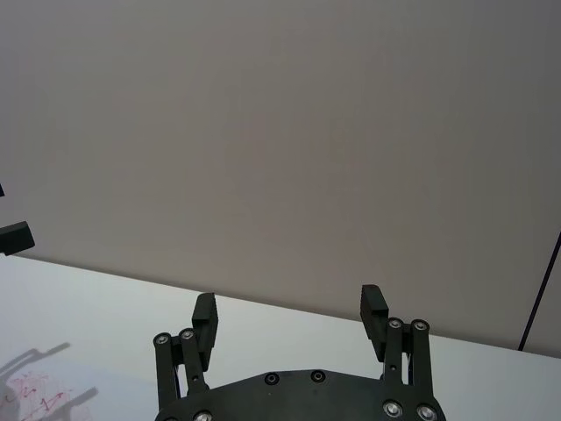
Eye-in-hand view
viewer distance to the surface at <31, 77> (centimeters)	42
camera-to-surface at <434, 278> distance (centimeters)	39
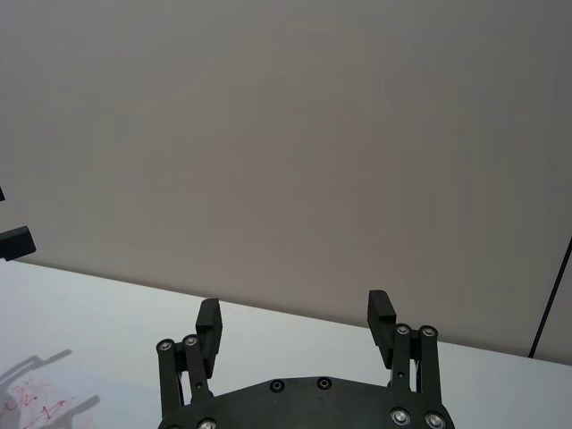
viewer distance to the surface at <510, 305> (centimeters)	38
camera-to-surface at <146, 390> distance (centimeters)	35
